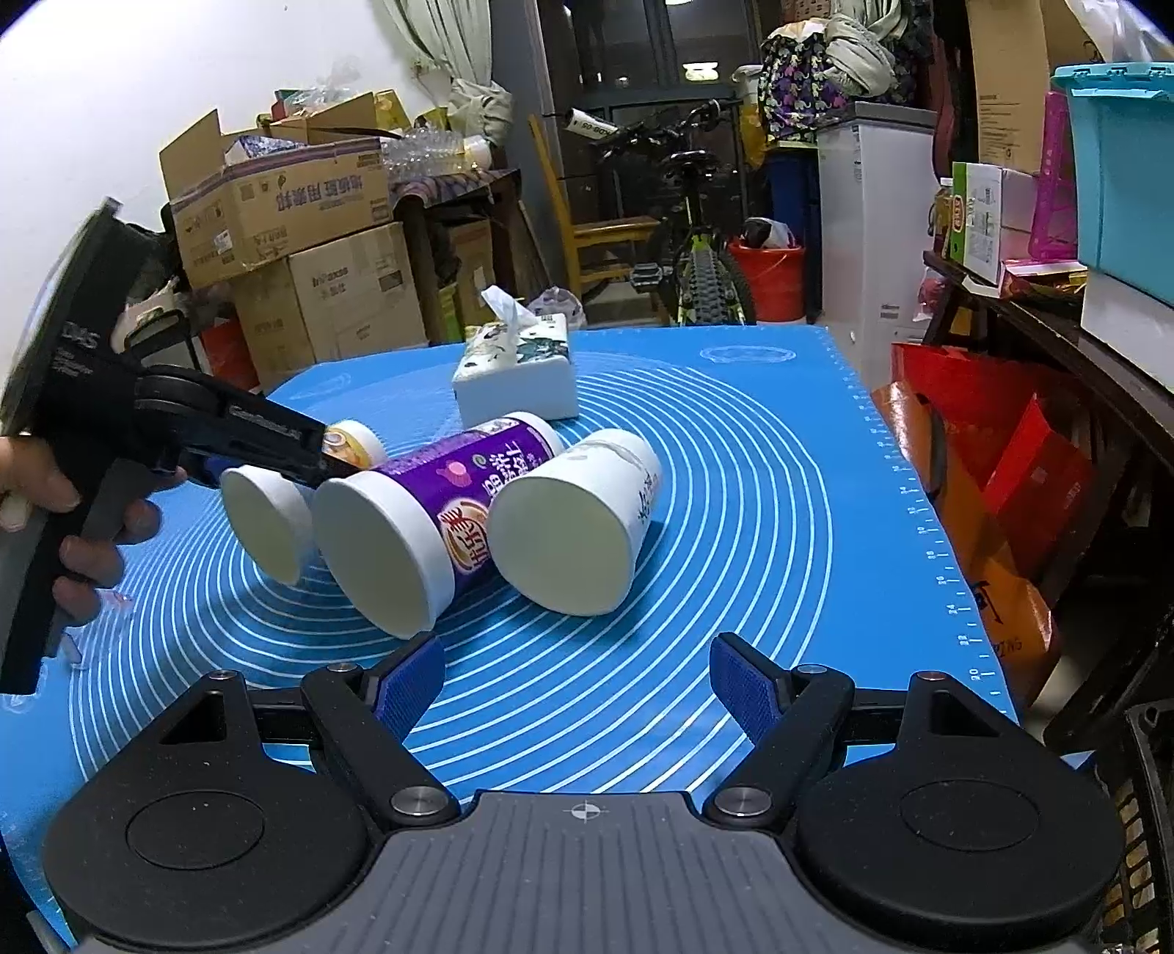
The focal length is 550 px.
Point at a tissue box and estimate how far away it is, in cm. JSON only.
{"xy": [499, 379], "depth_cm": 38.9}
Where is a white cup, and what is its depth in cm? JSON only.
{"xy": [569, 528], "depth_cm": 21.9}
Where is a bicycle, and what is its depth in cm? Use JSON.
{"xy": [695, 276], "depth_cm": 76.7}
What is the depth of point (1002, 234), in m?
0.594
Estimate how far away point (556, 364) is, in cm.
38.6
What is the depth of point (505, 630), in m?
0.241
